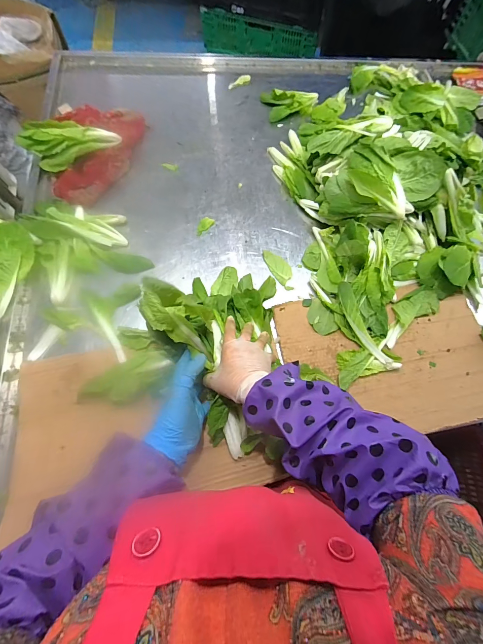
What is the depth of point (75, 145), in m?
0.63
